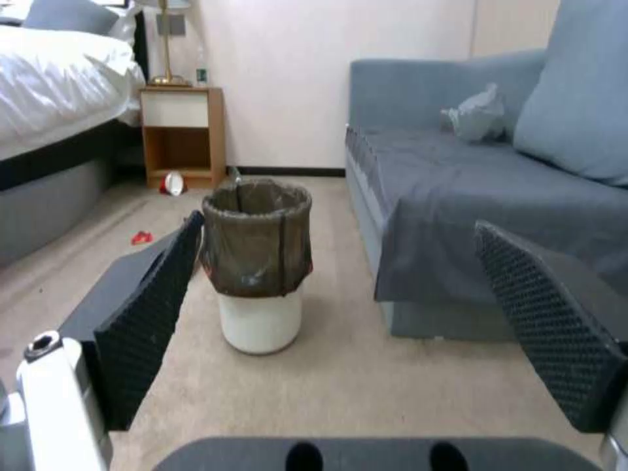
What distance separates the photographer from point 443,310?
745mm

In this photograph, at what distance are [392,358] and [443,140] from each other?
83.9 cm

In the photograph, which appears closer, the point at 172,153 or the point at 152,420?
the point at 152,420

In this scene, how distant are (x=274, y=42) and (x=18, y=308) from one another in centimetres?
153.8

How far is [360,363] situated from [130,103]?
1.491 m

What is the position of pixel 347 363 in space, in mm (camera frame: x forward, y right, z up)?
(686, 69, -208)

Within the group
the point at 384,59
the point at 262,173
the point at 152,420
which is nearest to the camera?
the point at 152,420

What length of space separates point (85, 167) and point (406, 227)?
144.1 cm

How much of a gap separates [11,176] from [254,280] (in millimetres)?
973

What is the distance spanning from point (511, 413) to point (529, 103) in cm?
88.5

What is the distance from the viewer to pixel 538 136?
3.290 ft

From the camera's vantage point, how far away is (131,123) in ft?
5.422

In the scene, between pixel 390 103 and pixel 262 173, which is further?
pixel 262 173

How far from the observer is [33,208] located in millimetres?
1096

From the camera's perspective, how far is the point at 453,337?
0.764 metres

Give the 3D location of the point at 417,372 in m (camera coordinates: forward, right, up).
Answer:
(0.661, 0.213, -0.215)

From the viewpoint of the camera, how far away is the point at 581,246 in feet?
2.162

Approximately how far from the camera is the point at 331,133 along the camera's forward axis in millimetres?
2020

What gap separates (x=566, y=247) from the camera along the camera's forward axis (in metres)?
0.660

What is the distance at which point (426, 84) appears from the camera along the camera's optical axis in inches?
70.40

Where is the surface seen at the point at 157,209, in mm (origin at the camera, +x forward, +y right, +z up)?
(1484, -742, 88)

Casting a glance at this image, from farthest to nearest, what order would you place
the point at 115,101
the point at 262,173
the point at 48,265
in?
the point at 262,173
the point at 115,101
the point at 48,265

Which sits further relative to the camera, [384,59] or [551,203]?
[384,59]
